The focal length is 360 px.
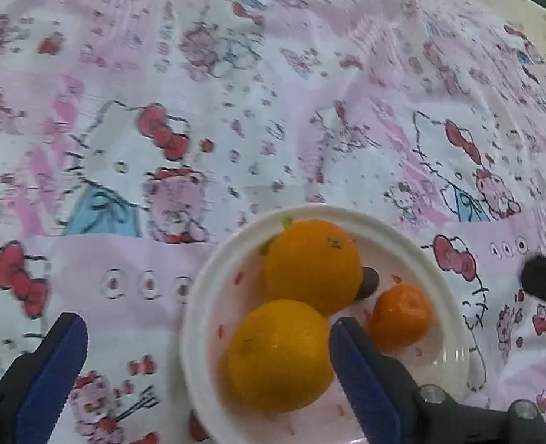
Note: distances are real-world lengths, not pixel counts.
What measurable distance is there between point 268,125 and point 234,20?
0.159m

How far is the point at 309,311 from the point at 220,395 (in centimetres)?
6.9

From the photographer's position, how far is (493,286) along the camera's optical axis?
273mm

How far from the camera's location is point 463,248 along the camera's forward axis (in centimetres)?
28.9

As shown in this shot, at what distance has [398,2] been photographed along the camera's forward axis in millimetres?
454

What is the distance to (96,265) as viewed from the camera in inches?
7.93

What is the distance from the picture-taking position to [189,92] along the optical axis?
0.309 metres

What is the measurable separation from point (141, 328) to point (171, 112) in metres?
0.181

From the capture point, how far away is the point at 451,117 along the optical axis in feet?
1.256

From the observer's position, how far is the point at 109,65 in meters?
0.300

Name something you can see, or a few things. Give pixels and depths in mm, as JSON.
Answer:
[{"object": "bed", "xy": [145, 110], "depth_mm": 280}, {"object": "smaller mandarin", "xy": [400, 315], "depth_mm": 224}]

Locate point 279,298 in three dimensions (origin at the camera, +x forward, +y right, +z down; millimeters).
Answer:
(217, 5, 46)

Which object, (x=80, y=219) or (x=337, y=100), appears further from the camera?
(x=337, y=100)

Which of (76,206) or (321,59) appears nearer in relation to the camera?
(76,206)

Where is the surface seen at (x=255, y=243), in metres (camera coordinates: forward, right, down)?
(0.241, -0.011, 0.014)

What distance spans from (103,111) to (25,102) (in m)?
0.071

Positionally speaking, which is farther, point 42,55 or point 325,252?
point 42,55

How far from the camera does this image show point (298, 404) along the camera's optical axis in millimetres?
178
